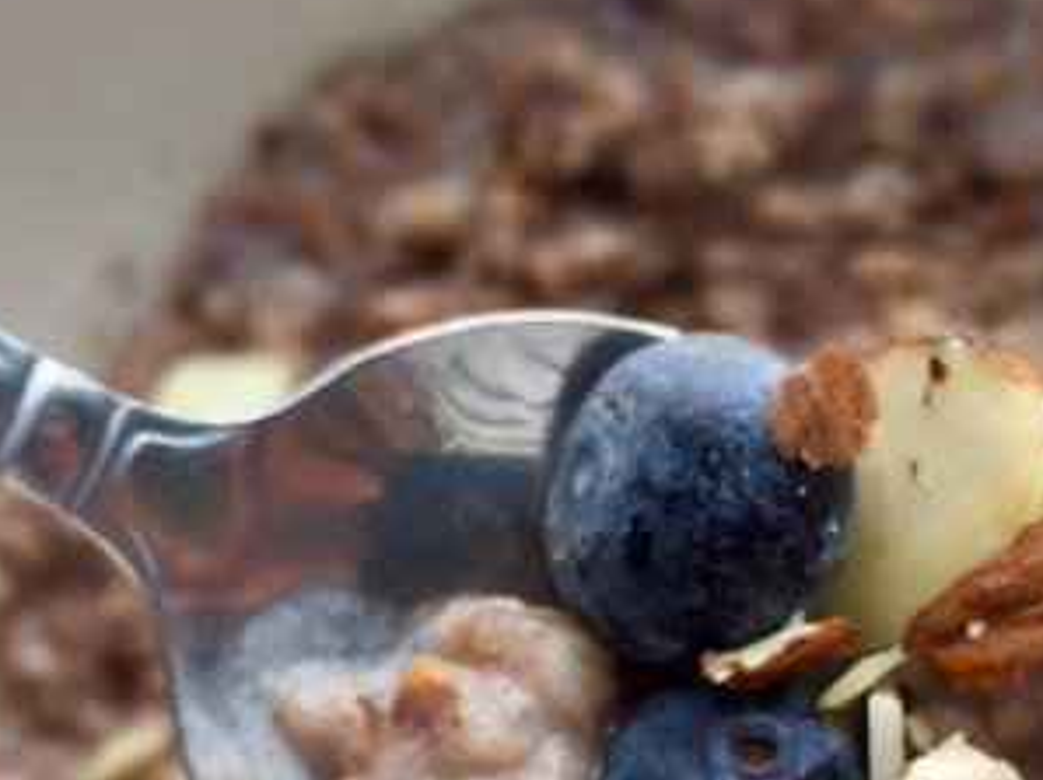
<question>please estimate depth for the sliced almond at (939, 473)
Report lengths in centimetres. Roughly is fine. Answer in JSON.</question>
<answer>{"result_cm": 17}</answer>
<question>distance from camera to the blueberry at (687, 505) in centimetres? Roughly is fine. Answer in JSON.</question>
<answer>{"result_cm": 17}</answer>
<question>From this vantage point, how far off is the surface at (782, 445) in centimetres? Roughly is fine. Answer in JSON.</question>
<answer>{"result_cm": 16}</answer>
